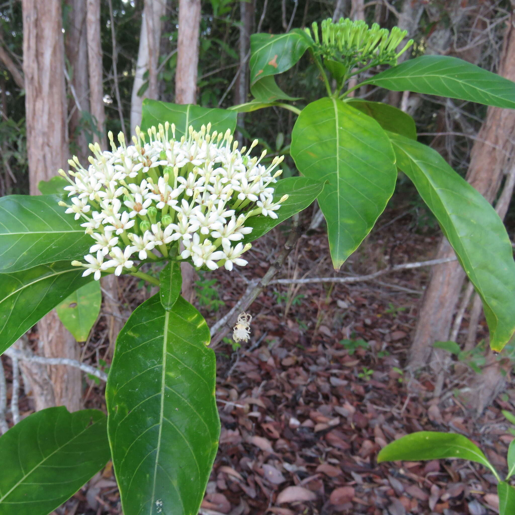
**How far off is the green flower bud cluster at [357, 43] from the green leaf at [344, 169] (centimeters)?**
15.3

**Which one is closer to the lens, the green flower bud cluster at [357, 43] or the green leaf at [344, 169], in this image?**
green leaf

**I'm curious how wide the green leaf at [344, 169] is. [centimeters]**
6.5

**What's larger, the white flower cluster at [170, 200] or the green flower bud cluster at [357, 43]?**
white flower cluster

